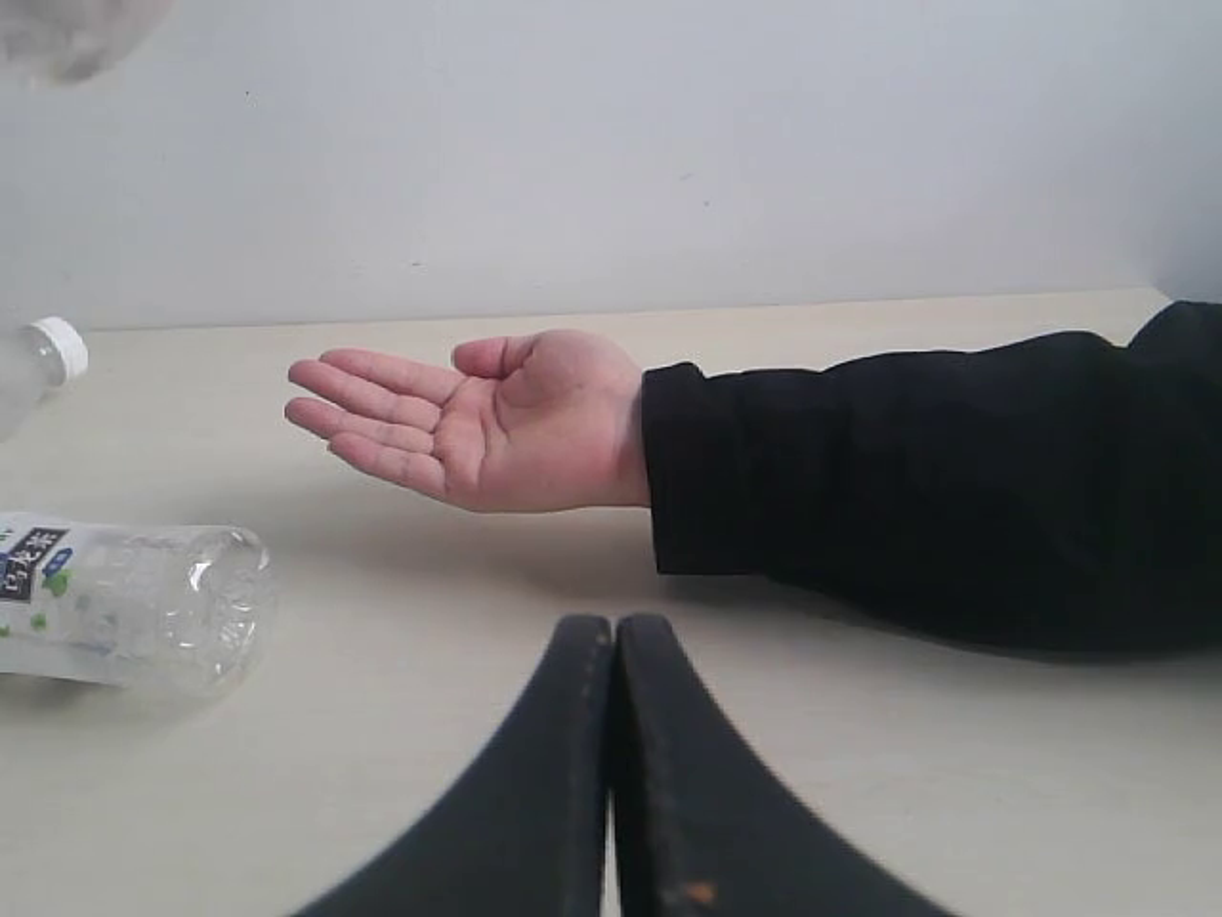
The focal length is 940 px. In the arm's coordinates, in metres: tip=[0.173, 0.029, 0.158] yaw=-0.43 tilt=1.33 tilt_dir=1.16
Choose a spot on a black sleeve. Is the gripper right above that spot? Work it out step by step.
Black sleeve: at (1020, 495)
Spot straight below the gripper: below the image
Gap right in the image ≈ 0.138 m
Gap up in the image ≈ 0.177 m
Image right, in the arm's axes = (cos(yaw), sin(yaw)) = (cos(-0.43), sin(-0.43)) = (0.909, -0.417)
Image up, in the arm's axes = (-sin(yaw), cos(yaw)) = (0.417, 0.909)
Move = gap right × image right + gap up × image up = 0.138 × (0.909, -0.417) + 0.177 × (0.417, 0.909) = (0.199, 0.103) m
Target = tip + move = (0.173, 0.029) + (0.199, 0.103) = (0.372, 0.132) m
Distance to move = √(0.199² + 0.103²) = 0.224 m
Lined up (within 0.02 m)? 0.224 ≥ 0.02, so no
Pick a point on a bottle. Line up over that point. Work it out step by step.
Bottle: at (167, 610)
Spot straight below the gripper: below the image
Gap right in the image ≈ -0.169 m
Gap up in the image ≈ 0.167 m
Image right, in the arm's axes = (cos(yaw), sin(yaw)) = (cos(-0.43), sin(-0.43)) = (0.909, -0.417)
Image up, in the arm's axes = (-sin(yaw), cos(yaw)) = (0.417, 0.909)
Move = gap right × image right + gap up × image up = -0.169 × (0.909, -0.417) + 0.167 × (0.417, 0.909) = (-0.084, 0.222) m
Target = tip + move = (0.173, 0.029) + (-0.084, 0.222) = (0.089, 0.251) m
Distance to move = √((-0.084)² + 0.222²) = 0.237 m
Lined up before the move (within 0.02 m)? 0.237 ≥ 0.02, so no
